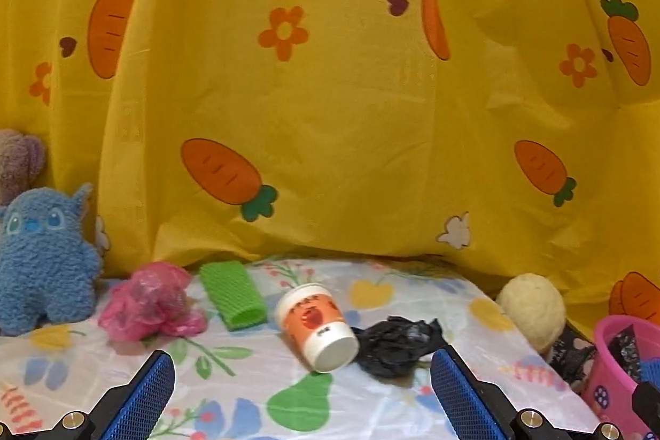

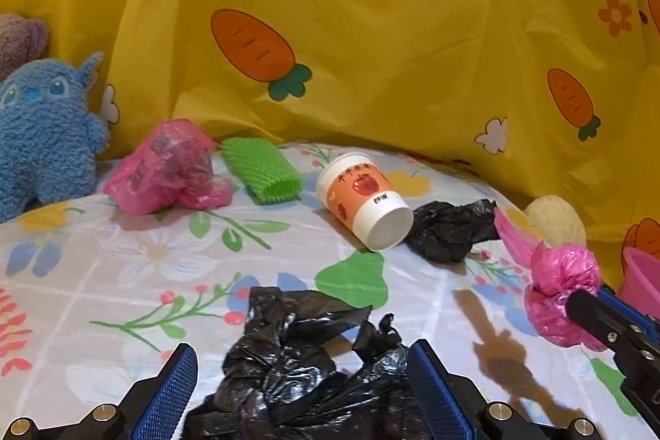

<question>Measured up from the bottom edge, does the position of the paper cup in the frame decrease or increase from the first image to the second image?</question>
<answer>increase</answer>
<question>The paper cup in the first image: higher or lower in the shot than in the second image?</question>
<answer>lower</answer>
